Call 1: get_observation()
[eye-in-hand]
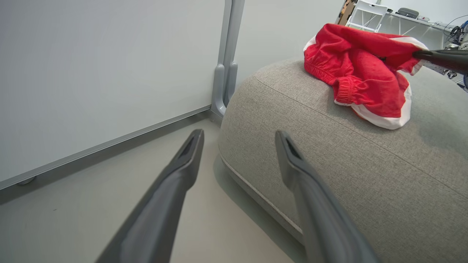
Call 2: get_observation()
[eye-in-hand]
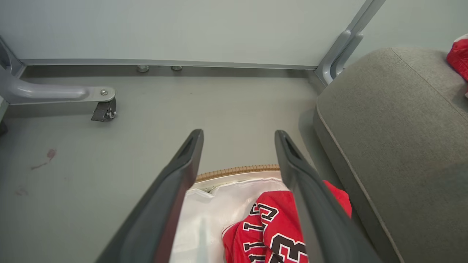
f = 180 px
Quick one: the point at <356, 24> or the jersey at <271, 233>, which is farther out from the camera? point at <356, 24>
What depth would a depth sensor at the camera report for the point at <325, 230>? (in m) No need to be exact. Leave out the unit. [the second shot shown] 0.06
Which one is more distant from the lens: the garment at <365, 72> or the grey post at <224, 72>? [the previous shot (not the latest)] grey post
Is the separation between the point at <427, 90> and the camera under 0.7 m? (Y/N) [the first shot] Y
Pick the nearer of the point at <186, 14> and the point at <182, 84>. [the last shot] point at <186, 14>
